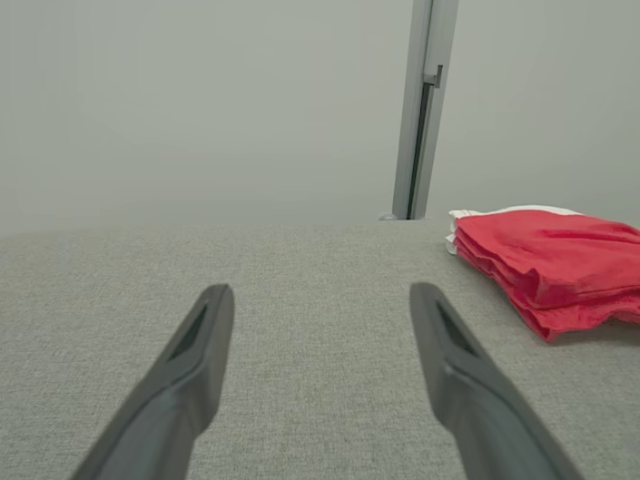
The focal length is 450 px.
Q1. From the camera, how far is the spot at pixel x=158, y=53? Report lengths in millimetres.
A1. That's 704 mm.

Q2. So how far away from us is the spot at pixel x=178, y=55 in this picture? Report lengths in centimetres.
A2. About 70.7 cm.

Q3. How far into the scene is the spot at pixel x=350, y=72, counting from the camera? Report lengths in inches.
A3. Somewhere near 28.9 in.

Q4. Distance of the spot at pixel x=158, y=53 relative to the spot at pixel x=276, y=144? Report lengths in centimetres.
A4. Around 22.5 cm.

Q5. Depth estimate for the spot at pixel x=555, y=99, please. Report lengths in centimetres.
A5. 75.2 cm or so.

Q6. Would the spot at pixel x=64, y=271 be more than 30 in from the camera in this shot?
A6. nope

